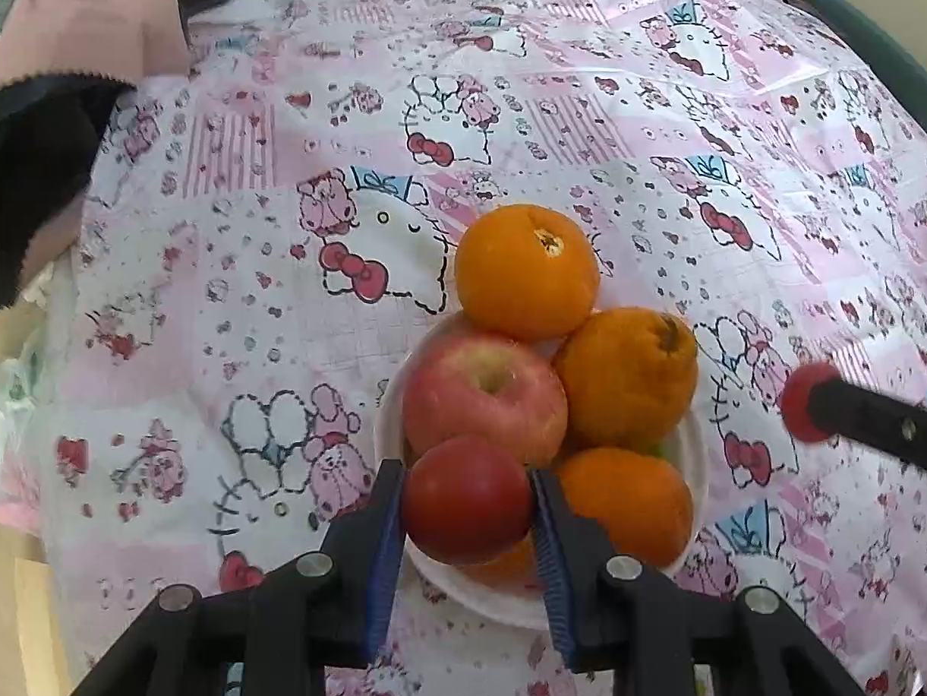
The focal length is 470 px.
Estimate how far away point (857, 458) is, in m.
0.281
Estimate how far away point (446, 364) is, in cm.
21.9
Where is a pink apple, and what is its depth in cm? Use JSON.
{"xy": [482, 396], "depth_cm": 21.0}
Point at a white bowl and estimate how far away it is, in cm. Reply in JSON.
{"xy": [689, 449], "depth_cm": 26.7}
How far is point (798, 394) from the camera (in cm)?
13.6
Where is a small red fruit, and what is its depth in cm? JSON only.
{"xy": [468, 498], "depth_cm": 10.3}
